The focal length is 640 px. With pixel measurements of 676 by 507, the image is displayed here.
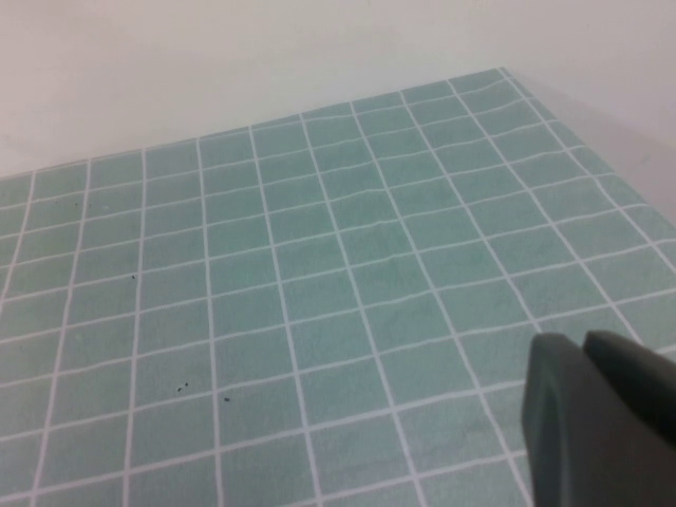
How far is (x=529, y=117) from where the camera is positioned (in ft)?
1.855

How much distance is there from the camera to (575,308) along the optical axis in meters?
0.389

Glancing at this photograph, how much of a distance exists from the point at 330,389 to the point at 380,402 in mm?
31

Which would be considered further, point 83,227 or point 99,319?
point 83,227

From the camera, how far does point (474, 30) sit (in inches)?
23.88

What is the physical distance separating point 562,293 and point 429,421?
128mm

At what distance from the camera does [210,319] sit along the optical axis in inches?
16.53

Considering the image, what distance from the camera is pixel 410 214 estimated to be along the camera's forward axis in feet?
1.574

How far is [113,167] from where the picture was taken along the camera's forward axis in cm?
58.5

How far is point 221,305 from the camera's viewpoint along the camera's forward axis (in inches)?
16.90

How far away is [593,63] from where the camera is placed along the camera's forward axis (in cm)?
64.8

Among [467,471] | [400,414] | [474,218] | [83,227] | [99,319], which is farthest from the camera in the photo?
[83,227]

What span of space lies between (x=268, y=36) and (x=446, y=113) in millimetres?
174

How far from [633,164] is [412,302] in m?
0.461

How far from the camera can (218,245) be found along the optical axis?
1.573ft

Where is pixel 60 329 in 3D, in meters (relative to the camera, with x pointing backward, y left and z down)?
(-0.430, 0.180, 0.046)

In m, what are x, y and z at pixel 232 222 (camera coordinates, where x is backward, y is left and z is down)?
(-0.500, 0.076, -0.030)

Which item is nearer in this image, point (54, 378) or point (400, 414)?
point (400, 414)

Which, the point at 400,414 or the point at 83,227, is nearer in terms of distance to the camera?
the point at 400,414

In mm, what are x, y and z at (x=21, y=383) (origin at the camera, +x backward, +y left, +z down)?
(-397, 190, 76)

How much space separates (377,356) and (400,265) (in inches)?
3.24

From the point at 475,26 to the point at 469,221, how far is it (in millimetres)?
239

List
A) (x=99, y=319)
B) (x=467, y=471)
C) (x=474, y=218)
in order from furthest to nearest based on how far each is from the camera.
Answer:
(x=474, y=218) → (x=99, y=319) → (x=467, y=471)
